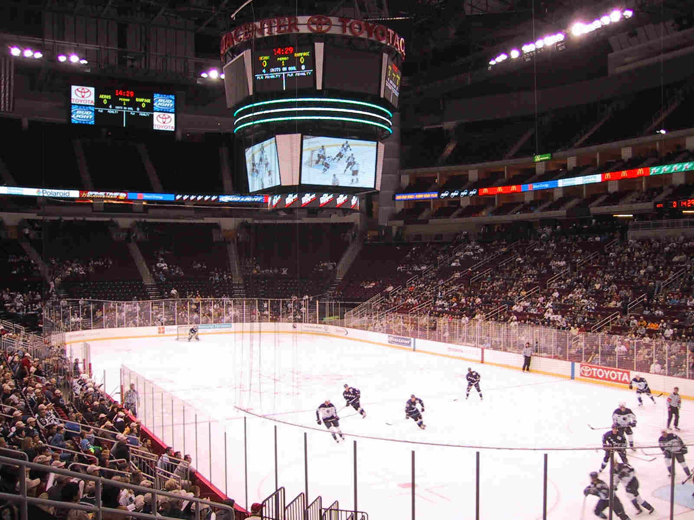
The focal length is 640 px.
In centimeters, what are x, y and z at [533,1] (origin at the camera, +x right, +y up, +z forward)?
(812, 1127, 2802)

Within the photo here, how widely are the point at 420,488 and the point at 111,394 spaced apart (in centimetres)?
1184

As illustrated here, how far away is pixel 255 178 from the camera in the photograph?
89.0 feet

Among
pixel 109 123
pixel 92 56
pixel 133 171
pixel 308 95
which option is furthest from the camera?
pixel 133 171

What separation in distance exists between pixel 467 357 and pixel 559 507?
17.4m

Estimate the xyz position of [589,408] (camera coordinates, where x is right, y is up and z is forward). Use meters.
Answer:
(6.82, -4.19, 18.12)

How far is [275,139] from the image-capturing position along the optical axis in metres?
24.9

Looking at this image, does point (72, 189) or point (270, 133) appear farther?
point (72, 189)

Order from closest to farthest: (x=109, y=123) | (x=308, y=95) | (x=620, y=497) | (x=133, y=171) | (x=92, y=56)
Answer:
(x=620, y=497) → (x=308, y=95) → (x=109, y=123) → (x=92, y=56) → (x=133, y=171)

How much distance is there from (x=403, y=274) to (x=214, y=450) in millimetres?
29732

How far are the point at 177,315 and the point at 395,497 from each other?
26.4m

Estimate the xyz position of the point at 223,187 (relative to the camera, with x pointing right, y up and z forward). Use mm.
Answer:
(-8991, 5262, 46938)

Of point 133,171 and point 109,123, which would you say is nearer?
point 109,123

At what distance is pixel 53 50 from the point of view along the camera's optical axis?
33.6 meters

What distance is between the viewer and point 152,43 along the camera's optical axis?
3925 cm

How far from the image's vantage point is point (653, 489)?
999 cm

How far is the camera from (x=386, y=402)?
19.5m

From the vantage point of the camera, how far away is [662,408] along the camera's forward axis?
17906 mm

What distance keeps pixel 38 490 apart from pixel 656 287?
25384 millimetres

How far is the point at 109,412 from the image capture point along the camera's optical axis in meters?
13.1

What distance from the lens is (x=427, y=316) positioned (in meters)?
30.0

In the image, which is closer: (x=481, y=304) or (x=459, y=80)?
(x=481, y=304)

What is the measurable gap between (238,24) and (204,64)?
4.22 m
